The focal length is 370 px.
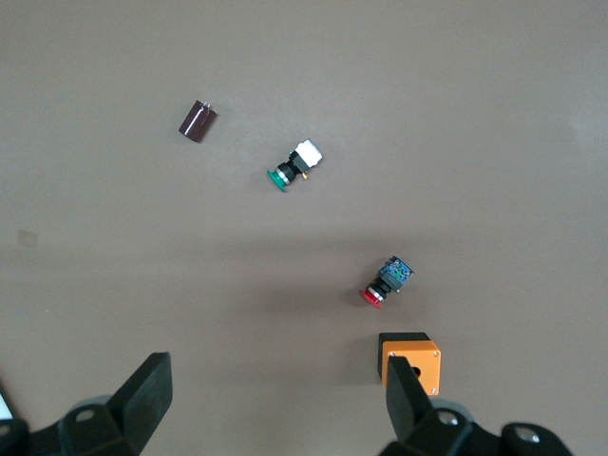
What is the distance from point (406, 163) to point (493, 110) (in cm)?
14.8

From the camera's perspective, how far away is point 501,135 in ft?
1.772

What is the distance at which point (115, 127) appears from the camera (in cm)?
53.4

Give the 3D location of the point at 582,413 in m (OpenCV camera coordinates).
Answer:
(0.459, 0.306, 0.606)

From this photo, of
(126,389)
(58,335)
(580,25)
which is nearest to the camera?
(126,389)

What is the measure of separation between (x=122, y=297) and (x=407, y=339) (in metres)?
0.450

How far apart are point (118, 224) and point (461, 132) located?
0.532 metres

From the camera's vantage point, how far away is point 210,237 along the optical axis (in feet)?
1.835

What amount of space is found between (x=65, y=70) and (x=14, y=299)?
0.359 metres

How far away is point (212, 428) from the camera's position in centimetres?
60.6

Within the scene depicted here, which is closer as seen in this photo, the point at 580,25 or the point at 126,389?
the point at 126,389

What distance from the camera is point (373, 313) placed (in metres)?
0.579

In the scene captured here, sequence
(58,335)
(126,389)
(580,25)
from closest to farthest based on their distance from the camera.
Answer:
(126,389) < (580,25) < (58,335)

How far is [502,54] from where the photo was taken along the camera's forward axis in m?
0.523

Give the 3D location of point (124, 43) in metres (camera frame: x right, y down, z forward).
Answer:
(-0.258, -0.265, 0.517)

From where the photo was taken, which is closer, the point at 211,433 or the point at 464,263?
the point at 464,263

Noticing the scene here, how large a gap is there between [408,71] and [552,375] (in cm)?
53.7

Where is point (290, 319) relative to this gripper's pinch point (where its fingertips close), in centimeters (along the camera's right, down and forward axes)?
(-1.5, 8.2, 41.6)

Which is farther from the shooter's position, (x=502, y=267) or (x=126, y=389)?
(x=502, y=267)

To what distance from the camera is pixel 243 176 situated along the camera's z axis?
546 millimetres

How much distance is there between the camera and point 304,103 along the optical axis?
0.531m

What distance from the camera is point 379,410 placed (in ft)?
1.981

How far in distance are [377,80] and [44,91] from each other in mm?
482

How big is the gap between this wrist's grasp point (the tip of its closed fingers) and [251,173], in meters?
0.414

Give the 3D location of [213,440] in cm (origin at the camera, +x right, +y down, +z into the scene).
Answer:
(-15.6, 35.2, 60.9)

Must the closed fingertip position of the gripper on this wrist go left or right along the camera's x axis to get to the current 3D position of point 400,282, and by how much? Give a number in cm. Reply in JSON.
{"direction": "right", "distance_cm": 15.0}

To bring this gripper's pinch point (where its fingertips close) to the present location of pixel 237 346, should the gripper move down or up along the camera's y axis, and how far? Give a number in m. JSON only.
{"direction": "down", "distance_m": 0.127}
